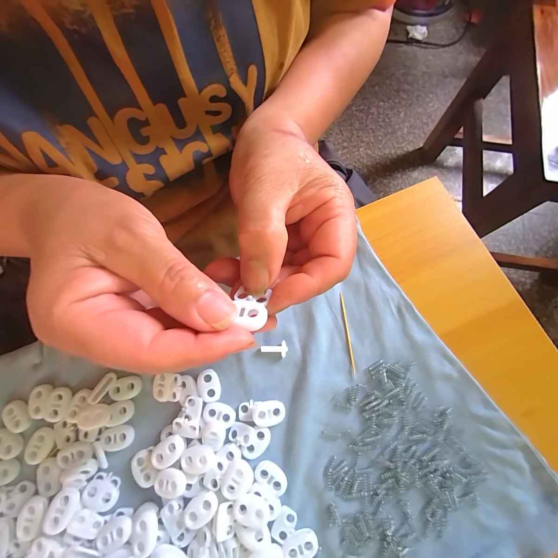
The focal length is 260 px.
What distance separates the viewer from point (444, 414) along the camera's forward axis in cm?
17.6

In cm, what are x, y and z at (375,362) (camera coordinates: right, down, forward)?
(7.0, 6.0, 18.8)

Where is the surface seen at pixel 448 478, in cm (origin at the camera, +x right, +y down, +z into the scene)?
(10.8, 12.7, 16.7)

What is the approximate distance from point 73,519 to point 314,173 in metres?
0.249

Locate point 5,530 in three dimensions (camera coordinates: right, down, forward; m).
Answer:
(-0.171, 0.158, 0.164)

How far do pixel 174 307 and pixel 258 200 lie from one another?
0.202 feet

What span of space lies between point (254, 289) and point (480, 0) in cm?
198.8

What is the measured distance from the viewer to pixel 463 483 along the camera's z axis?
0.547 ft

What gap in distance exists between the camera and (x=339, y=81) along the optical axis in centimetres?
20.7

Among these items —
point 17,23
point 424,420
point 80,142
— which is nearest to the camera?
point 17,23

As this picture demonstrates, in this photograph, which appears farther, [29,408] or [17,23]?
[29,408]

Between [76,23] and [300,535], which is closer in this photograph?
[76,23]

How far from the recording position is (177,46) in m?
0.137

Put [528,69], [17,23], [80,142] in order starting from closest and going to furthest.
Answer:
[17,23] < [80,142] < [528,69]

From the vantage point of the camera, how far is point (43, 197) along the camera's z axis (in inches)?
4.86

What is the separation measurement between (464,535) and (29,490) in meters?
0.282

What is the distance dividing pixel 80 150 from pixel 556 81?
2.335 feet

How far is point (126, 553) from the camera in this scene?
0.510ft

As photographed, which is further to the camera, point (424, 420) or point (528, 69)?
point (528, 69)

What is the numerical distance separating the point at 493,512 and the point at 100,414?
0.854 feet

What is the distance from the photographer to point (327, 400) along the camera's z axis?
0.183 metres

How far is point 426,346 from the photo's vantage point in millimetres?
190

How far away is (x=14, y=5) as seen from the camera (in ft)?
0.388
